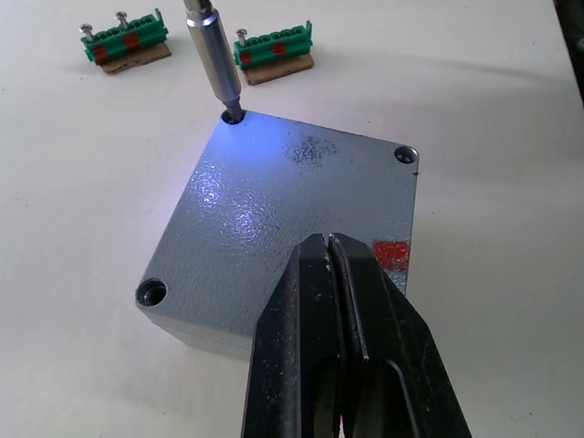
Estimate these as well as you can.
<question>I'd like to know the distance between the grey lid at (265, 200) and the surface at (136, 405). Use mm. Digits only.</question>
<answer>92</answer>
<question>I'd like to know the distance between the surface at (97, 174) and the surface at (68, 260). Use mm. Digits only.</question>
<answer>46</answer>
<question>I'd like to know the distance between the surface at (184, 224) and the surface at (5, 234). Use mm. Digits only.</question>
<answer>113</answer>
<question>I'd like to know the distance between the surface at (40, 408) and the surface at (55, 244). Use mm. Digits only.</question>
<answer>67</answer>
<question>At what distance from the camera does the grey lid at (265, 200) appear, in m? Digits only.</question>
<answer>0.113</answer>
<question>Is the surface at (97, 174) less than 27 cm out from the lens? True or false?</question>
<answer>True</answer>
